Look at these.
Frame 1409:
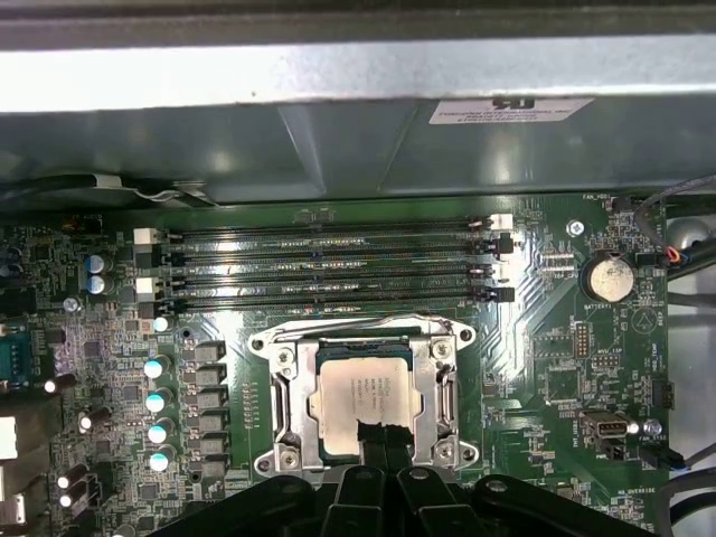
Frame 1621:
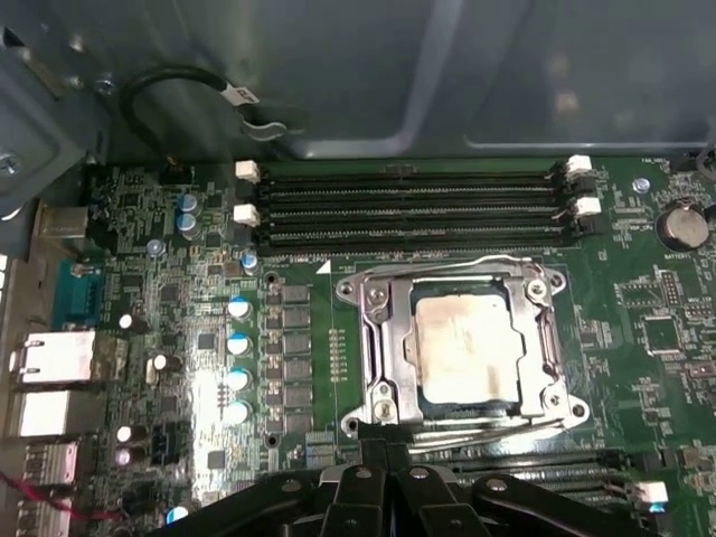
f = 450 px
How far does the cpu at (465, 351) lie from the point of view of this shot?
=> 18.2 centimetres.
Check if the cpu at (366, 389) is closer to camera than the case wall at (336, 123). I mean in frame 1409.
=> No.
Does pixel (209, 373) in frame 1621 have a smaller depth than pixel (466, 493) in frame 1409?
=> No.
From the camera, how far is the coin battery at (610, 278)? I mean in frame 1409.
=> 19.9 centimetres.
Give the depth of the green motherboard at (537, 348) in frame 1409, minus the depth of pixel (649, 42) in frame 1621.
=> 5.4 centimetres.
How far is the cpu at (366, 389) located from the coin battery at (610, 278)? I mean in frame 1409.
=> 12.1 centimetres.
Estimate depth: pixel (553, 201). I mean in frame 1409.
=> 20.3 centimetres.
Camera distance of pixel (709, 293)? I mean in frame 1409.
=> 22.3 centimetres.
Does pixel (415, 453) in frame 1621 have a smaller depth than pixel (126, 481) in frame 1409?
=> Yes.
